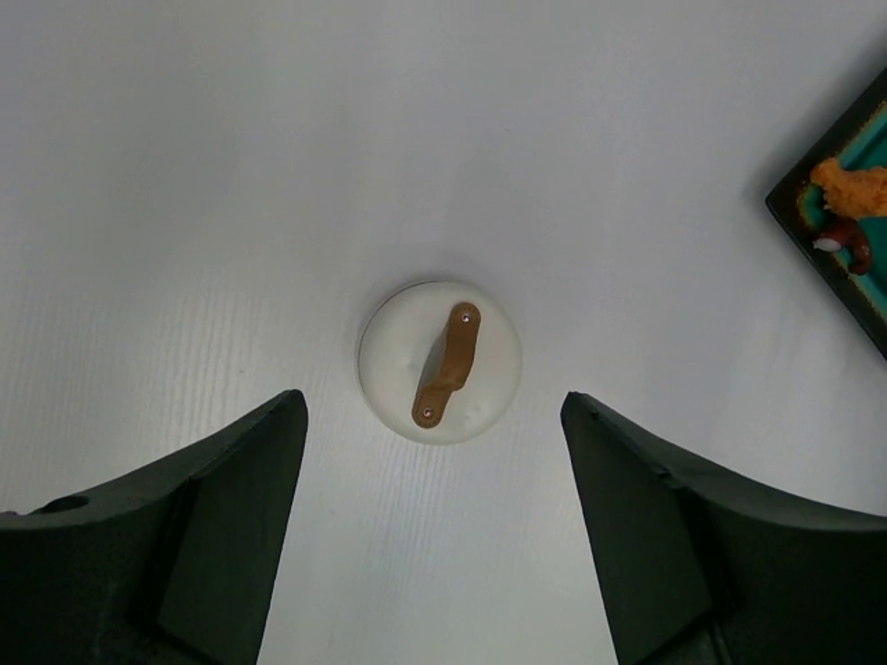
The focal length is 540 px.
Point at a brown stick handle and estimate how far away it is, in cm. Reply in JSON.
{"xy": [463, 324], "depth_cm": 33.6}
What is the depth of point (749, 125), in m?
0.395
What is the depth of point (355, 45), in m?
0.337
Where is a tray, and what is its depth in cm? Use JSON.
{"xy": [854, 139], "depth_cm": 39.9}
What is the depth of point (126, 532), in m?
0.065
